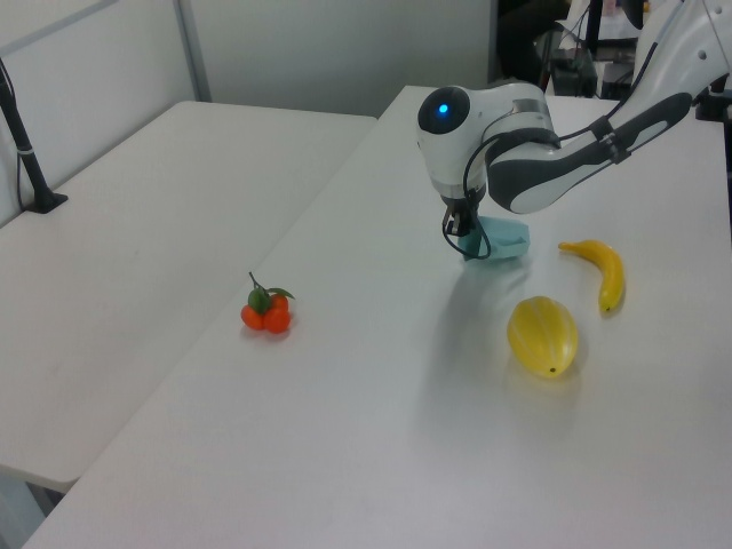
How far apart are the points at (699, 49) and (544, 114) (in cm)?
19.4
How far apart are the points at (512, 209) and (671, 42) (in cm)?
26.4
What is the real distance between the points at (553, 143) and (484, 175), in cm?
14.6
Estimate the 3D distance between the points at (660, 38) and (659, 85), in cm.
5.3
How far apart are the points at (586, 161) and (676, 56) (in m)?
0.150
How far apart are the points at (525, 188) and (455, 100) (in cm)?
14.3
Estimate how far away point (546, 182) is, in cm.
86.6
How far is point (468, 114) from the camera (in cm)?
87.8
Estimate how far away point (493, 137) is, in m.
0.907
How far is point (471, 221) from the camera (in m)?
1.166
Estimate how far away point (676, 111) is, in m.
0.810
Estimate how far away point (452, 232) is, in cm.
112.0
